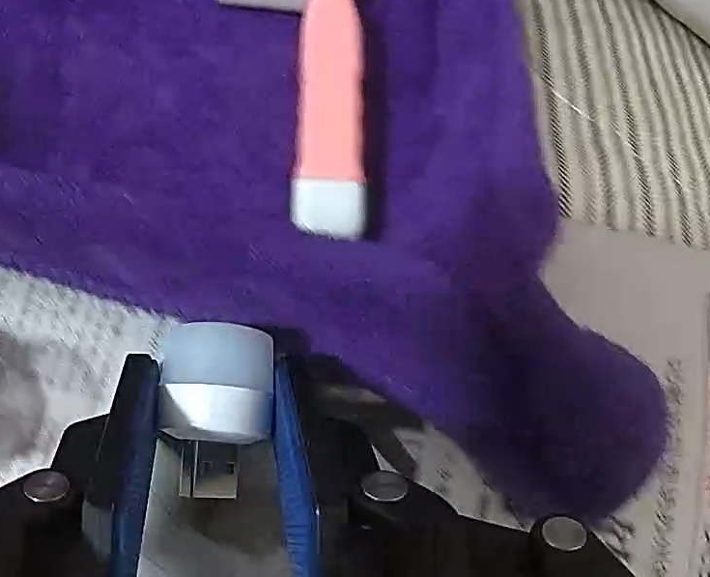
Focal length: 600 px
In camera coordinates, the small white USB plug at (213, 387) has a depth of 10.4cm.
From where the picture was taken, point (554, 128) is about 17.6cm away.
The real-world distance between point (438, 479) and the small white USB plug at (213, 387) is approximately 5.7cm.
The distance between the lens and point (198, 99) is 15.1cm.
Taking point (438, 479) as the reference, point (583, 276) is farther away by 2.3cm.
